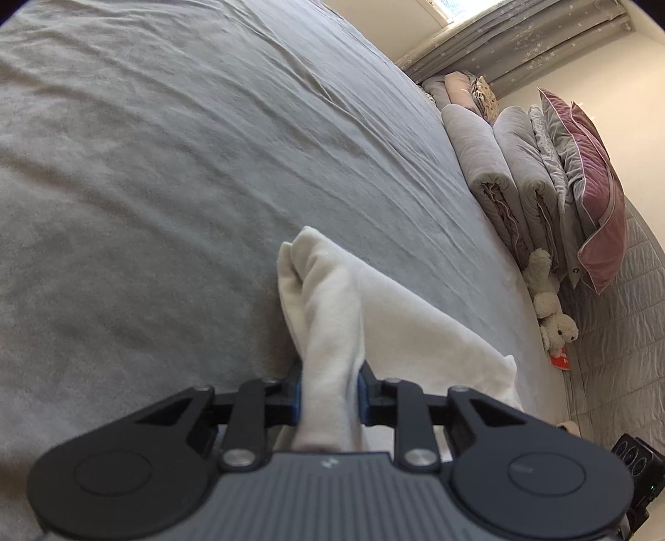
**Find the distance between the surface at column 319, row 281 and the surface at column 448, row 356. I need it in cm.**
13.5cm

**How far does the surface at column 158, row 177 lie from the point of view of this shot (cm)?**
13.7cm

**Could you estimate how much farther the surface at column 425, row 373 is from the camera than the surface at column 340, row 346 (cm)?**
7.7cm

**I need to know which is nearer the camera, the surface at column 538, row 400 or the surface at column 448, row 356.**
the surface at column 448, row 356

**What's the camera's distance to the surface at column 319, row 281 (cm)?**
15.0cm

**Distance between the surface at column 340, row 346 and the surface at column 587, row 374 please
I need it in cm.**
116.3cm

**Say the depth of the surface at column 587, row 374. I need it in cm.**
79.6cm

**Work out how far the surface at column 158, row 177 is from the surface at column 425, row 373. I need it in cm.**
20.6cm

